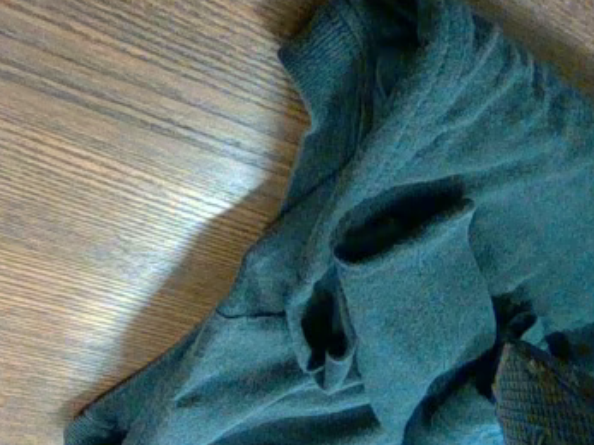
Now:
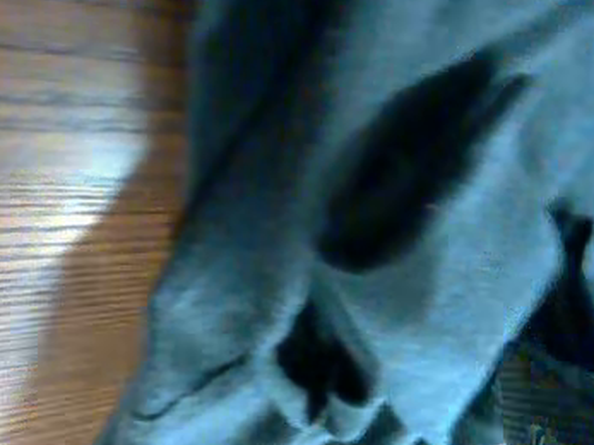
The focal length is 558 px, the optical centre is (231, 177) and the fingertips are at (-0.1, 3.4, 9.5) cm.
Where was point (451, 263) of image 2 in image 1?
[408, 288]
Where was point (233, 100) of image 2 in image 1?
[318, 168]
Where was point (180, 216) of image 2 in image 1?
[273, 219]
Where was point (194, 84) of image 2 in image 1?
[299, 155]
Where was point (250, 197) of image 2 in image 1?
[311, 216]
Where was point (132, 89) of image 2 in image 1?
[269, 149]
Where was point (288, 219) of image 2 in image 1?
[324, 230]
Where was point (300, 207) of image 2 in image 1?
[330, 225]
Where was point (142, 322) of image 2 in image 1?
[239, 265]
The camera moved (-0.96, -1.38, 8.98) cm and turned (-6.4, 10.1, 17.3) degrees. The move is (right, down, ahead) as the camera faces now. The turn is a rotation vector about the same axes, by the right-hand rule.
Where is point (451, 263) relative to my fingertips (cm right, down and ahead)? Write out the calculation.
In image 1: (408, 288)
Lens distortion: small
Corrected for the turn = (408, 288) rotated by (6.4, -10.1, -17.3) degrees = (319, 182)
Disparity in x = 319 - 451 = -132 px
Pixels from centre = 319 - 231 = 88 px
Depth = (focal length * move right - pixels from centre * move ahead) / disparity = (558 * (-0.96) - 88 * 8.98) / (-132) = (-535.68 - 790.24) / (-132) = -1325.92 / (-132) = 10.0 cm
Right of the camera = (x - centre x) * depth / focal length = (451 - 231) * 10.0 / 558 = 3.9 cm
Down from the camera = (y - centre y) * depth / focal length = (263 - 177) * 10.0 / 558 = 1.5 cm
Offset = (right, down, depth) - fingertips = (3.9, 1.5, 10.0) - (-0.1, 3.4, 9.5) = (4.0, -1.9, 0.5) cm
Between the fingers? maybe
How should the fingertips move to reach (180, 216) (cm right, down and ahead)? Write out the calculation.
In image 1: (273, 219)
Lens distortion: small
Corrected for the turn = (273, 219) rotated by (6.4, -10.1, -17.3) degrees = (177, 158)
Disparity in y = 158 - 216 = -58 px
Pixels from centre = 158 - 177 = -19 px
Depth = (focal length * move down - pixels from centre * move ahead) / disparity = (558 * (-1.38) - (-19) * 8.98) / (-58) = (-770.04 - (-170.62)) / (-58) = -599.42 / (-58) = 10.3 cm
Right of the camera = (x - centre x) * depth / focal length = (180 - 231) * 10.3 / 558 = -0.9 cm
Down from the camera = (y - centre y) * depth / focal length = (216 - 177) * 10.3 / 558 = 0.7 cm
Offset = (right, down, depth) - fingertips = (-0.9, 0.7, 10.3) - (-0.1, 3.4, 9.5) = (-0.8, -2.7, 0.8) cm
Between the fingers? no
